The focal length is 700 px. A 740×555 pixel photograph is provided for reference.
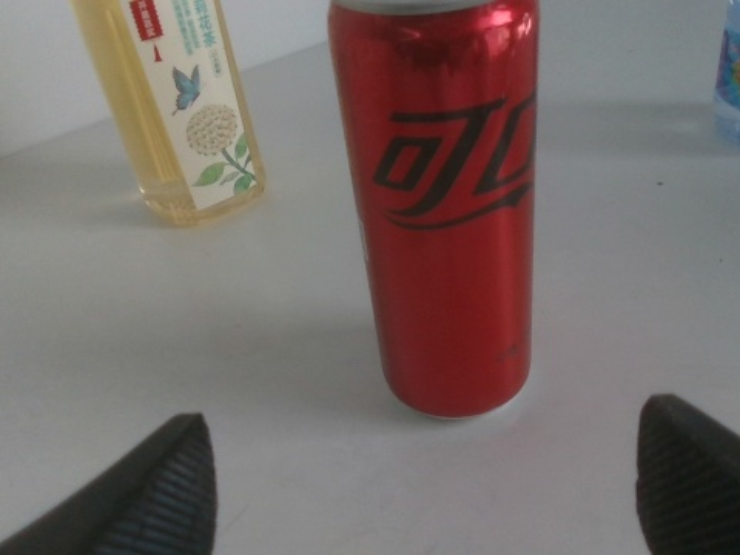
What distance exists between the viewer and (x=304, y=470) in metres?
0.238

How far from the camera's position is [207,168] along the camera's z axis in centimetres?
36.4

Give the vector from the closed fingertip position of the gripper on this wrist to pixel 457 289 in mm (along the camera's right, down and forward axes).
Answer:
(15, -26, 89)

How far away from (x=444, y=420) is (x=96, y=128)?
392 millimetres

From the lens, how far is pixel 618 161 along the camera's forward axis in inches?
14.90

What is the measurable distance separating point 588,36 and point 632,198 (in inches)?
9.98

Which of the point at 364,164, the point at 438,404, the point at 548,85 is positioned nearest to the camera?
the point at 364,164

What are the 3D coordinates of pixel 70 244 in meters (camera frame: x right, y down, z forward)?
(-0.162, -0.018, 0.392)

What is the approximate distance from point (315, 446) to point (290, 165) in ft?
0.754

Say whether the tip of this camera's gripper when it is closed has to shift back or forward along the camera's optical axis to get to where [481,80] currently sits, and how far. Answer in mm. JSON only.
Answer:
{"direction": "forward", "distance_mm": 48}

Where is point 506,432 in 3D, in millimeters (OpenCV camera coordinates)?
(47, 54, 238)

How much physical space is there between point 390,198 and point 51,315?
0.216 metres

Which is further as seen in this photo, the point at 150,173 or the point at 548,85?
the point at 548,85

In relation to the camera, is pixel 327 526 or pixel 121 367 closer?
pixel 327 526

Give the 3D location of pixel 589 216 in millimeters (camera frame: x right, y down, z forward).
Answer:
(108, -30, 338)

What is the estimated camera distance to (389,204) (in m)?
0.194

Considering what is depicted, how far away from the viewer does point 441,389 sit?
23.4cm

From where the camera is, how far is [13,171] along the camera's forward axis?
483 millimetres

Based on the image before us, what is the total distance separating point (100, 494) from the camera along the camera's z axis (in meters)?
0.090

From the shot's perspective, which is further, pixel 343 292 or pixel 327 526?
pixel 343 292

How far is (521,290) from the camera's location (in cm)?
22.8

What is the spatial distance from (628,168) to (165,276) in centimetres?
24.7

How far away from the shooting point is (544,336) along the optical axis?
0.274 metres

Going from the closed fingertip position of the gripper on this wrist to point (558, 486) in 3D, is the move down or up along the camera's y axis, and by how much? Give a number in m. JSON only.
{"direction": "down", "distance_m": 0.037}

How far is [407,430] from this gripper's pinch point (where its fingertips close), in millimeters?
130

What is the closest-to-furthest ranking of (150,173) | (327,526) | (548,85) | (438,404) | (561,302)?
(327,526)
(438,404)
(561,302)
(150,173)
(548,85)

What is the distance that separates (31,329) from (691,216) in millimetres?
312
